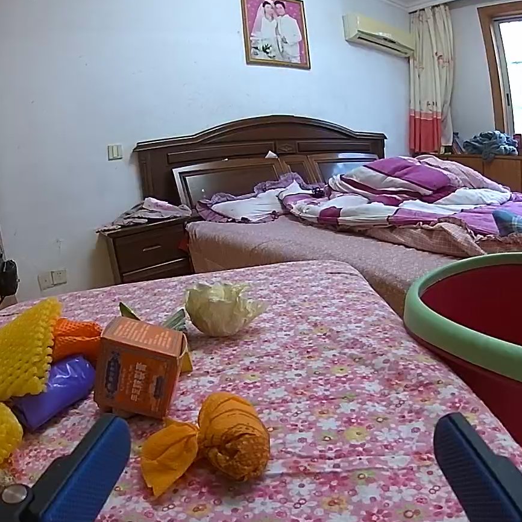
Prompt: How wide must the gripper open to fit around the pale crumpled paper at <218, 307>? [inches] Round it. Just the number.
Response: 2

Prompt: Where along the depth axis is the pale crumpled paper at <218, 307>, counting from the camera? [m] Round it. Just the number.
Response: 0.31

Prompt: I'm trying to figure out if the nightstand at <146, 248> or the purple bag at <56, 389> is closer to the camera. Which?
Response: purple bag

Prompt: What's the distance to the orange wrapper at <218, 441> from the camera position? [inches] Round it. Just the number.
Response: 6

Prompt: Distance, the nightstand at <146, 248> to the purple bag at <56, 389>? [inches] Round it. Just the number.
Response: 68

